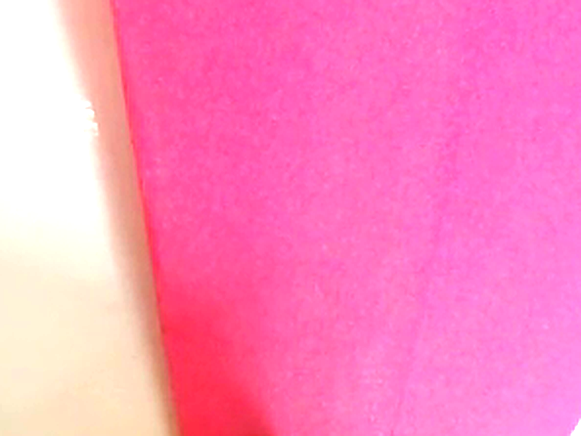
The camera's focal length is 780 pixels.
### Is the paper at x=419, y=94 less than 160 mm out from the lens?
yes

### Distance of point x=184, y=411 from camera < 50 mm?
no

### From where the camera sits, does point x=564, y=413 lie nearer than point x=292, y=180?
no

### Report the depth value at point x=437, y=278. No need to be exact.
I'd estimate 97 mm.

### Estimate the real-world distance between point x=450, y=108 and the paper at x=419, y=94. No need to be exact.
Roughly 5 mm.

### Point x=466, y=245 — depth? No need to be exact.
Its depth is about 99 mm.

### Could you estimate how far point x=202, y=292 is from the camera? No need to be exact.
Its depth is about 81 mm.

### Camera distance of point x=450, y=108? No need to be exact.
It's about 93 mm away.

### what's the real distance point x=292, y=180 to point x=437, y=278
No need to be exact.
Estimated: 25 mm.

